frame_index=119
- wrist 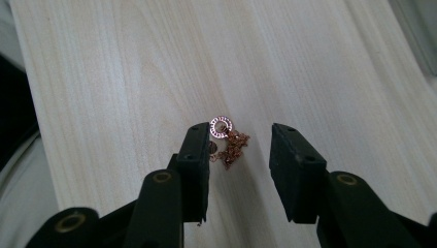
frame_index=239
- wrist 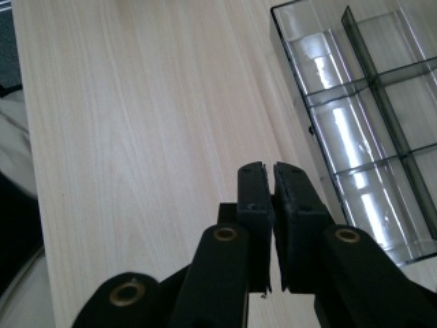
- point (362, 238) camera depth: 7 centimeters
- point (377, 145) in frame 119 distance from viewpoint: 12 centimeters
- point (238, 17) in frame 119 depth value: 13 centimeters
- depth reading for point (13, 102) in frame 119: 22 centimeters
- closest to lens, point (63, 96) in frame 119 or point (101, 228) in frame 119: Point (101, 228) in frame 119
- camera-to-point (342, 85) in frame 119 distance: 13 centimeters
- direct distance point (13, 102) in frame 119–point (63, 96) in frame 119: 15 centimeters
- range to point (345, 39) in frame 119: 13 centimeters
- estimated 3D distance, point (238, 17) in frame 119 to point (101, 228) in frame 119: 13 centimeters
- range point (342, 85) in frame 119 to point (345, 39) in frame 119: 3 centimeters
